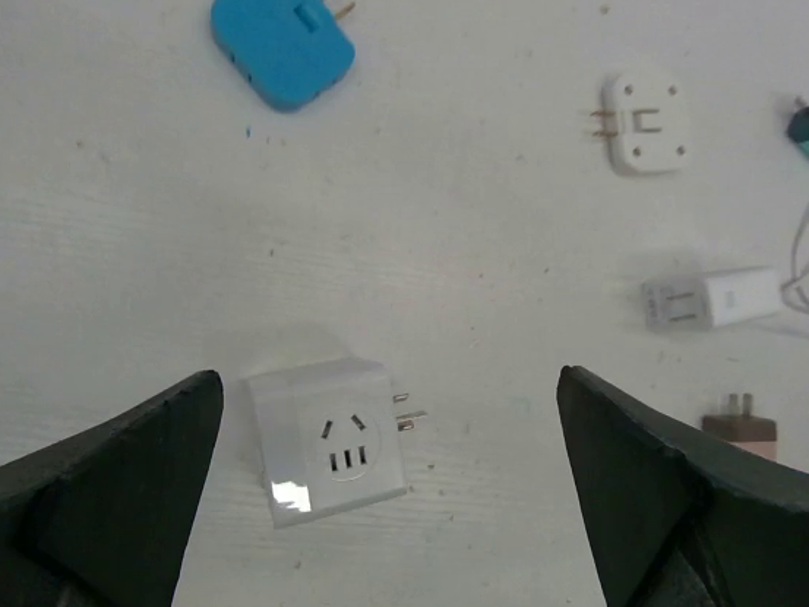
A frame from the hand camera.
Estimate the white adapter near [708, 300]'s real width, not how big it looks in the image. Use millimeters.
32 mm.
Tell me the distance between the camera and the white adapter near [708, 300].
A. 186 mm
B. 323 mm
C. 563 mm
B. 323 mm
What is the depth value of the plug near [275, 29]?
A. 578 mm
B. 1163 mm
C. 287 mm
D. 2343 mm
C. 287 mm
